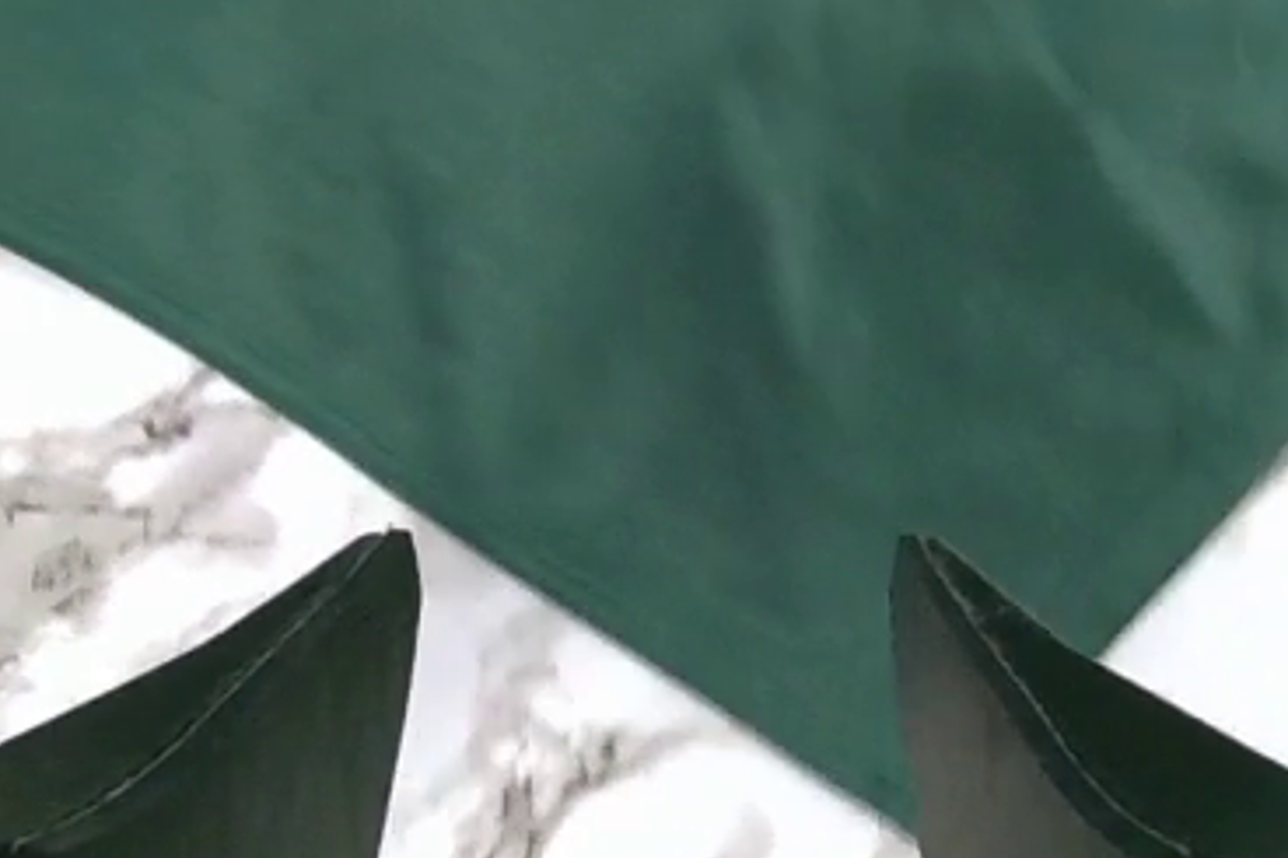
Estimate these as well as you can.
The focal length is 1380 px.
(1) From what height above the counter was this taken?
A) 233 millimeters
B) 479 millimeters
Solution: A
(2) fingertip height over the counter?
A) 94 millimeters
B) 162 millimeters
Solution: A
